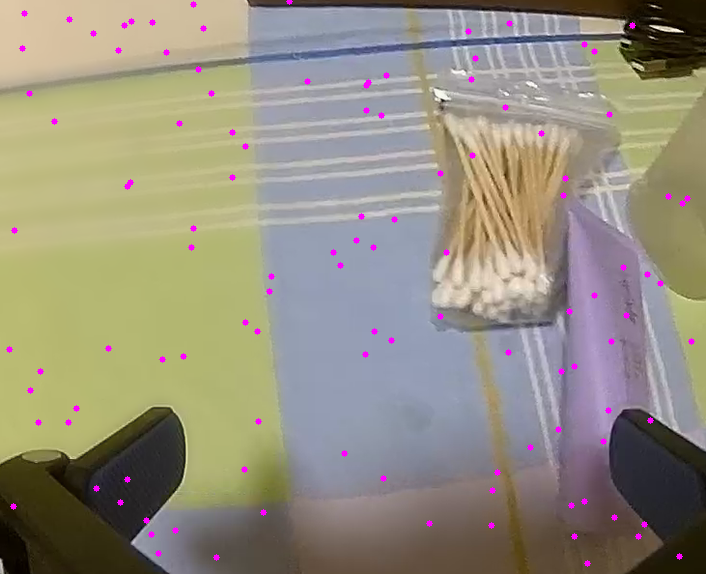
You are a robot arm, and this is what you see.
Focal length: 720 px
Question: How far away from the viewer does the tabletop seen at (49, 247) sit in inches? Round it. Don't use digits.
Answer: Ten inches.

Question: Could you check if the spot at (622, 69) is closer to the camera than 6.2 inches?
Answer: No.

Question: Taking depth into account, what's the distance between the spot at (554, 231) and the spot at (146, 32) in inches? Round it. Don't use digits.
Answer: Eight inches.

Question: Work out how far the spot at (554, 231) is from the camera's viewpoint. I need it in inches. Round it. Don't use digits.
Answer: Nine inches.

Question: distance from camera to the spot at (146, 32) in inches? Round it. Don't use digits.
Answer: Eleven inches.

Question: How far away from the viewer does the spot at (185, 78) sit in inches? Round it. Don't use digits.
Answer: Eleven inches.

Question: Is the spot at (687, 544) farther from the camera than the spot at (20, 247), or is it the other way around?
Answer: The spot at (20, 247).

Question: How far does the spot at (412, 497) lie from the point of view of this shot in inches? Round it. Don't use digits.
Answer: Nine inches.

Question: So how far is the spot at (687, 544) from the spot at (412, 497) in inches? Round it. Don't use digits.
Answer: Six inches.

